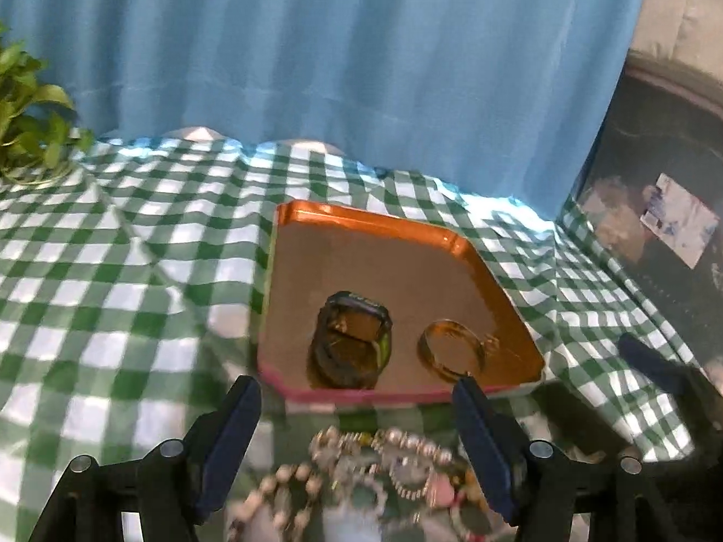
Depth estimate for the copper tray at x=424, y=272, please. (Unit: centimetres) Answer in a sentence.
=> The camera is separated from the copper tray at x=424, y=272 by 37.5 cm.
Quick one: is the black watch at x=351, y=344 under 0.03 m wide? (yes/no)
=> No.
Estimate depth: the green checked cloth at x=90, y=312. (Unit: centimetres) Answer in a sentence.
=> The estimated depth of the green checked cloth at x=90, y=312 from the camera is 21.1 cm.
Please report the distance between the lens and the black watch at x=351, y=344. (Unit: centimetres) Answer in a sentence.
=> Measured from the camera, the black watch at x=351, y=344 is 26.1 cm away.
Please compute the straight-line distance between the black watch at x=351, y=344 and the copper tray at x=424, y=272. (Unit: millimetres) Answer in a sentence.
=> The Euclidean distance from the black watch at x=351, y=344 to the copper tray at x=424, y=272 measures 153 mm.
